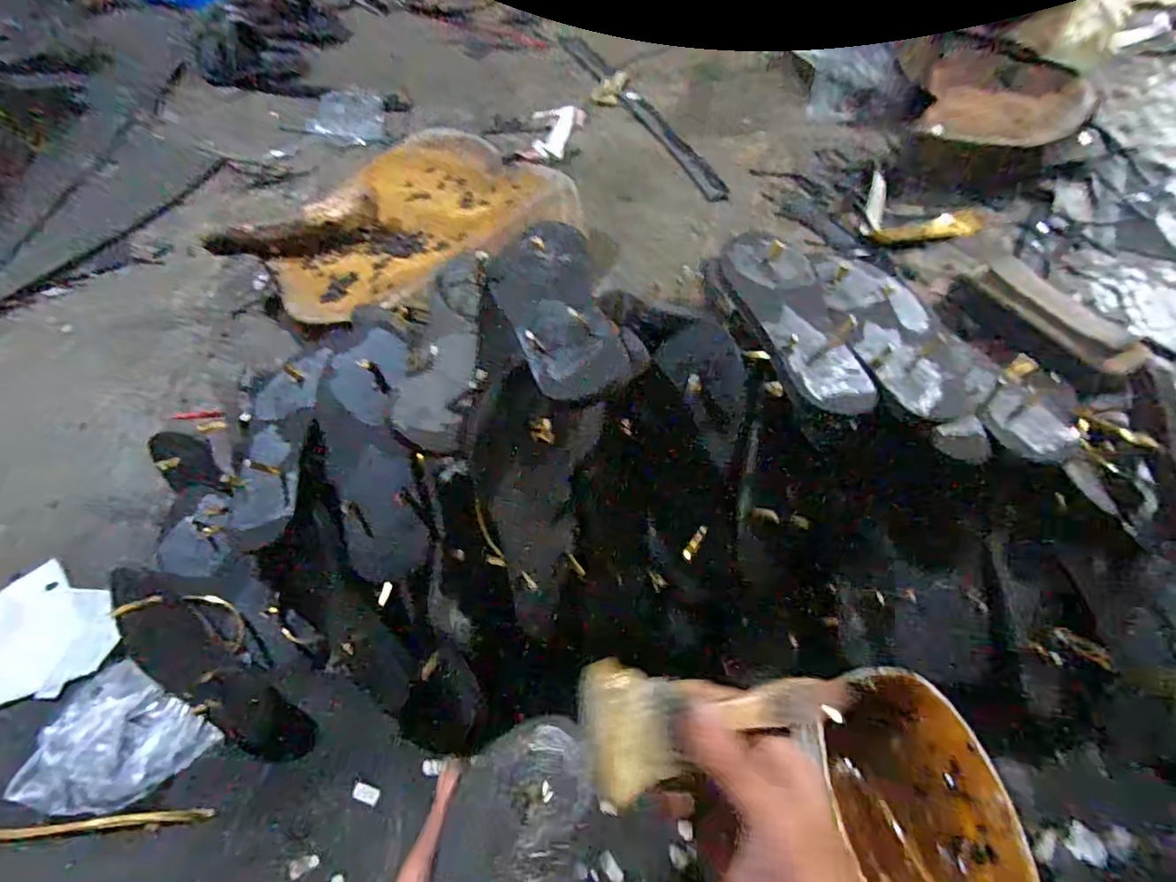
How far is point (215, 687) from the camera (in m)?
0.56
